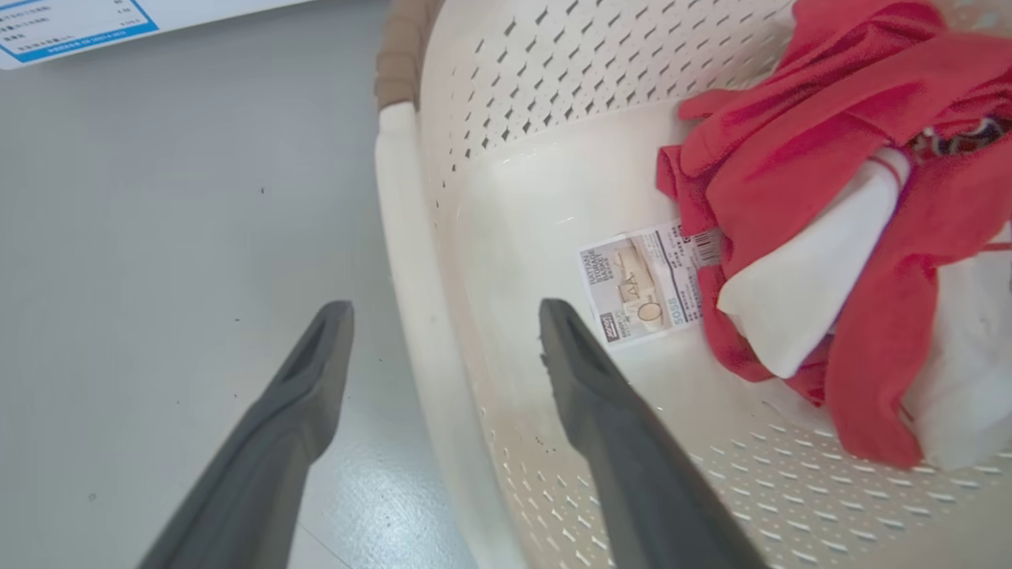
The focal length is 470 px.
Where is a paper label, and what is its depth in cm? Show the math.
Pixel: (641, 266)
Opposite edges: (644, 229), (673, 331)
Apparent size = sqrt((673 - 644)^2 + (331 - 229)^2) = 106 px
Real size: about 5.7 cm
Distance from the camera = focal length * real size / apparent size = 470 * 5.7 / 106 = 25.3 cm
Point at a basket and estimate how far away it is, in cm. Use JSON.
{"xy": [577, 16], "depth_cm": 17.2}
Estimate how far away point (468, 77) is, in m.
0.173
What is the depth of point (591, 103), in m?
0.241
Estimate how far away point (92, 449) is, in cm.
22.7
